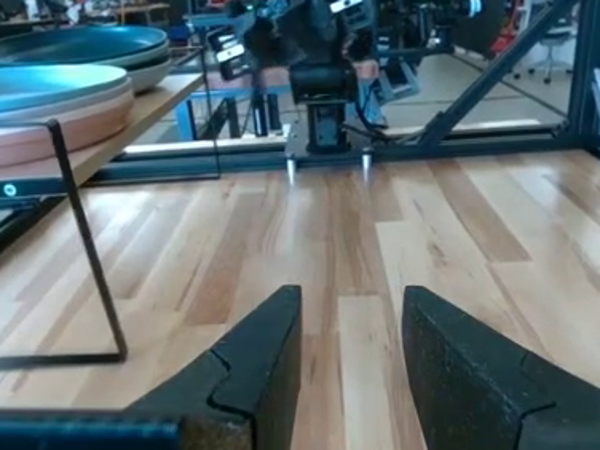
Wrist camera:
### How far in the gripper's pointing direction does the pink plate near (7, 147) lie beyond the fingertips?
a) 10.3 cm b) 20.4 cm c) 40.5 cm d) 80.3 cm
b

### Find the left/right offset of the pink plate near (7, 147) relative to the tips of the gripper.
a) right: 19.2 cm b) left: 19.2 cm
b

